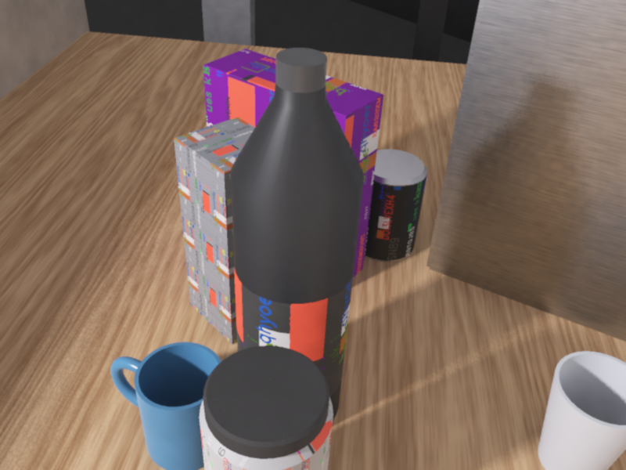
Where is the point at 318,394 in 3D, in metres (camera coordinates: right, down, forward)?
(0.004, 0.095, 0.367)

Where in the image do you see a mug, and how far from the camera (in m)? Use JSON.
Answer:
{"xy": [174, 387], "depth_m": 0.514}

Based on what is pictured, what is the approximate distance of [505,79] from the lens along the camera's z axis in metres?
0.548

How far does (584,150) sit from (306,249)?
301 mm

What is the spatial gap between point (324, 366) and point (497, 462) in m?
0.170

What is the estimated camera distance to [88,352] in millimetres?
578

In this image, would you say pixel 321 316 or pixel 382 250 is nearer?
pixel 321 316

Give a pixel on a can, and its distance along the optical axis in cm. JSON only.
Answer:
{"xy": [394, 205], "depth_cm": 65.5}

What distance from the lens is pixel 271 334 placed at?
439 millimetres

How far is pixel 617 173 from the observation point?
541mm

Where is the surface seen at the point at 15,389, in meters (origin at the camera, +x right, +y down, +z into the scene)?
(-0.261, 0.136, 0.540)

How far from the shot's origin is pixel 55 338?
1.936 ft

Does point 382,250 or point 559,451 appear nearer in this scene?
point 559,451

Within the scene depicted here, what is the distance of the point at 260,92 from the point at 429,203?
32.2 cm

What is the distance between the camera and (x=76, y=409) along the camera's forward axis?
527 mm

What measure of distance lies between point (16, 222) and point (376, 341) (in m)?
0.452

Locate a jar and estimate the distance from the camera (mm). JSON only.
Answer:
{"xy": [266, 412], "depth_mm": 355}

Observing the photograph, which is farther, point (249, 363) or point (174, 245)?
point (174, 245)

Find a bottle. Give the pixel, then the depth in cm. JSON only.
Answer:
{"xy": [296, 222], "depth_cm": 37.7}

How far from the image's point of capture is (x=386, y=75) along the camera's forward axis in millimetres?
1152

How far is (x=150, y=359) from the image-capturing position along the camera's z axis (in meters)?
0.478
